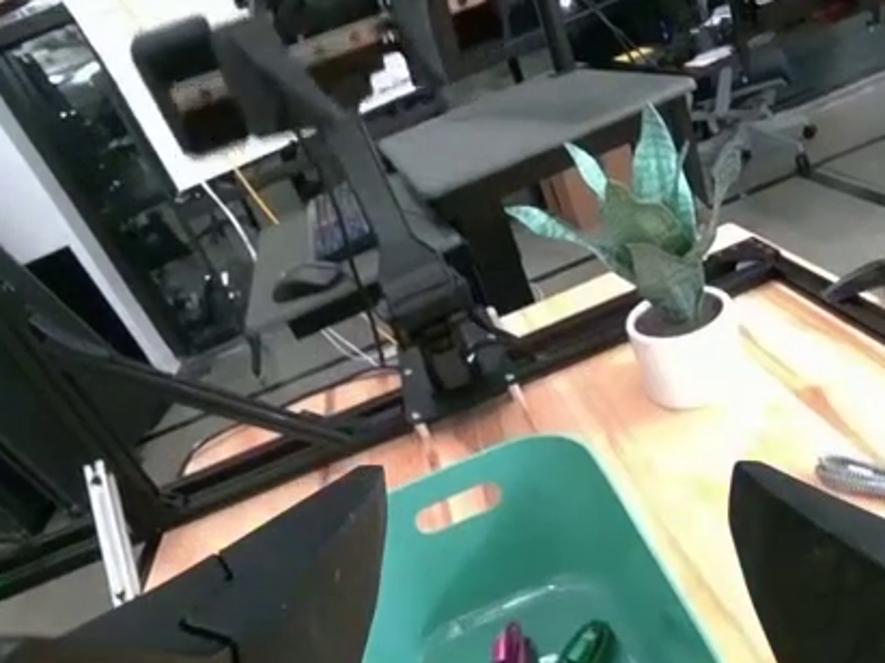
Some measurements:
If I'm looking through this camera, how far away is the teal plastic bin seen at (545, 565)? Measure in inches.
about 19.5 inches
What's the image-vertical offset of the teal plastic bin from the gripper's line in the wrist camera? Measure in inches.
9.7 inches down
